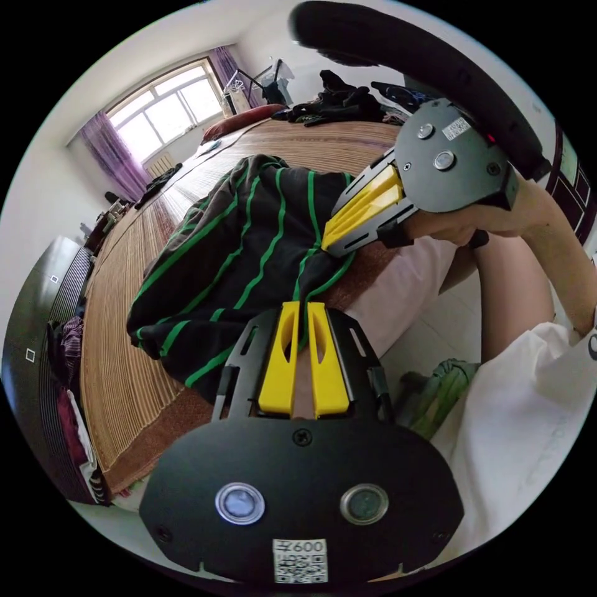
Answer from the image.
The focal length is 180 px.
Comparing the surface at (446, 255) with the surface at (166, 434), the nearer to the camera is the surface at (166, 434).
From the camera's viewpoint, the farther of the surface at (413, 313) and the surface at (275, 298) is the surface at (413, 313).
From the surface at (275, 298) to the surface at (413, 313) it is 9.7in.
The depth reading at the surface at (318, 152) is 17.6in.
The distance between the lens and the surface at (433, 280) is 10.8in.
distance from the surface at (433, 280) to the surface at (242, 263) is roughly 13.5in
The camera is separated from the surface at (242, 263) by 10.7in.
